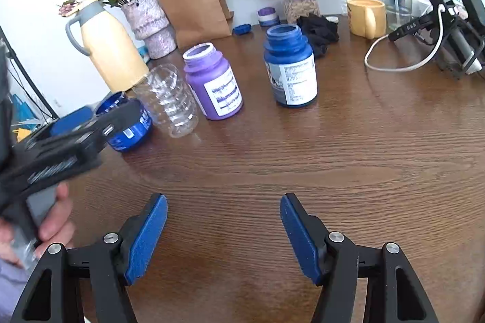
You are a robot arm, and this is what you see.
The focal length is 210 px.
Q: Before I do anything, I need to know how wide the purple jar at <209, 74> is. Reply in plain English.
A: About 5.8 centimetres.
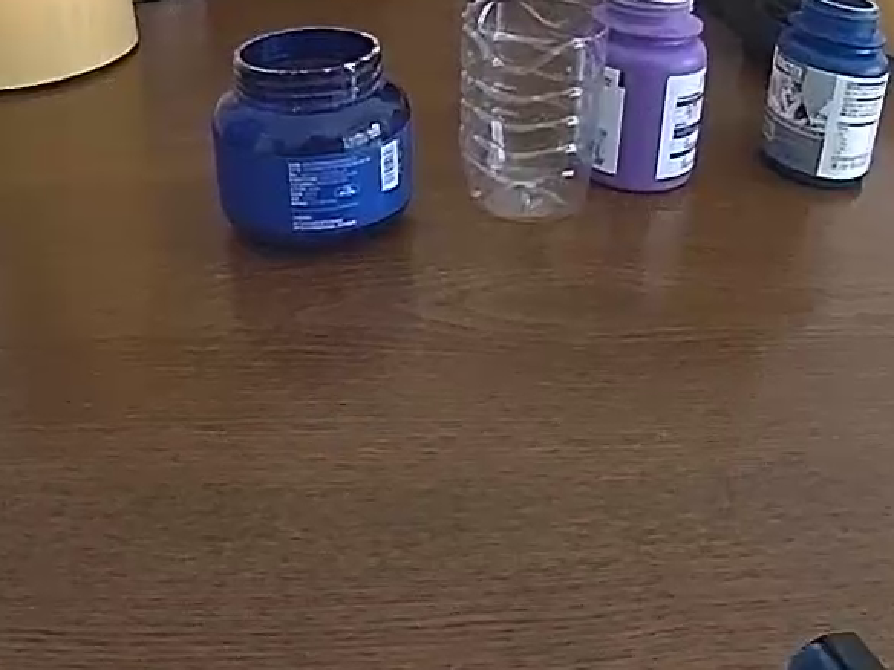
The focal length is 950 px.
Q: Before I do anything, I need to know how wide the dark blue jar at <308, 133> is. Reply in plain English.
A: About 8.3 centimetres.
